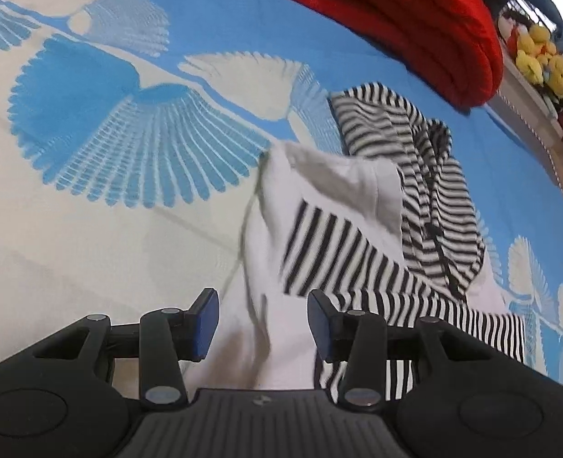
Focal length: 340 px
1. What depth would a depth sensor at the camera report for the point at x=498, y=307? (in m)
0.414m
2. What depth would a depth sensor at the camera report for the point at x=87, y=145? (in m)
0.237m
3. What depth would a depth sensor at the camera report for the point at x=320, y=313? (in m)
0.114m
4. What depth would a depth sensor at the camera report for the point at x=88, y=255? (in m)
0.209m
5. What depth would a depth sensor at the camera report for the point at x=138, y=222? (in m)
0.237m
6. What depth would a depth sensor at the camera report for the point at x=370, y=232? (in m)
0.342m
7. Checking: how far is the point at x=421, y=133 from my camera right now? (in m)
0.460m
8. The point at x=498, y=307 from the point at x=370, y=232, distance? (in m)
0.264m
